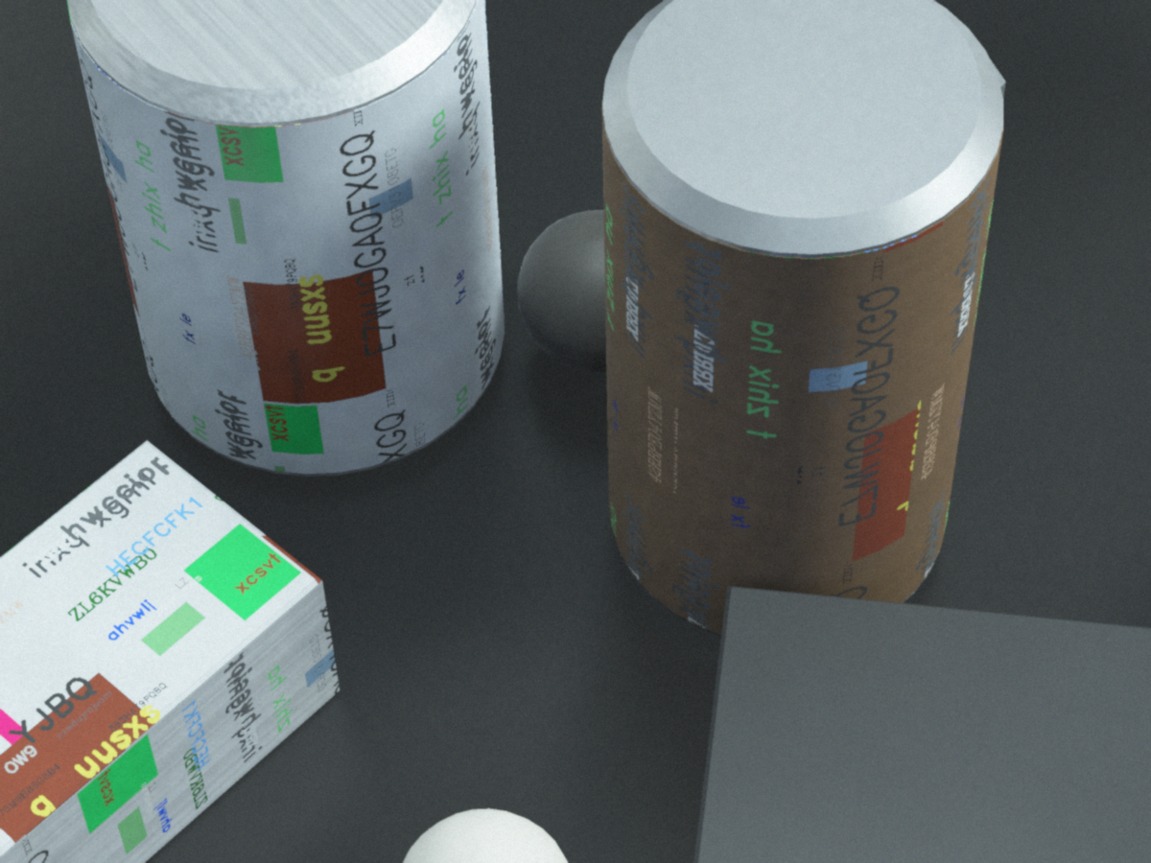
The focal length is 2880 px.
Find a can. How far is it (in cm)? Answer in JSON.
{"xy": [303, 217], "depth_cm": 51.1}
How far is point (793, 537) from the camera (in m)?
0.517
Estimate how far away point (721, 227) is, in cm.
45.7
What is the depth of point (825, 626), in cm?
52.2
